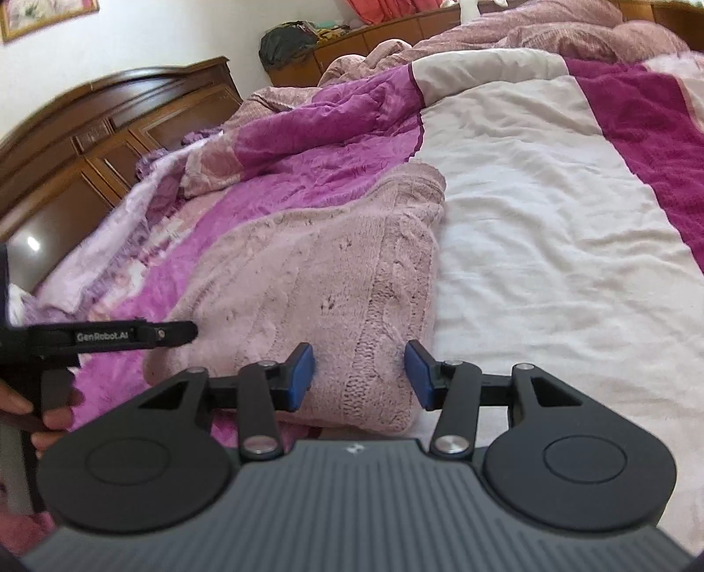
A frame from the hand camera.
Tell me how far into the scene the spot at (x=627, y=165) sits, measured from the camera. Round it. -> 10 inches
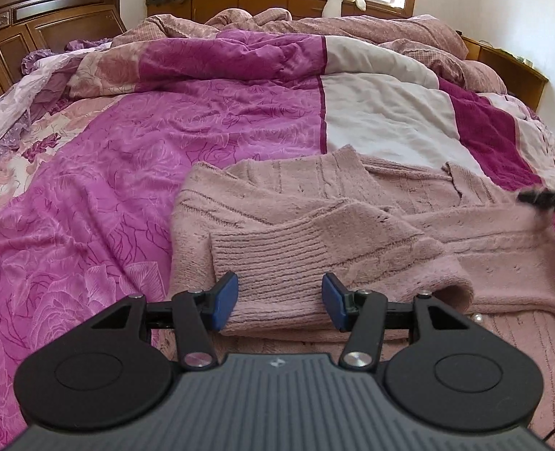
Tell me how far into the scene the spot at (x=195, y=238) sits, measured from the camera. Round it. -> 7 inches
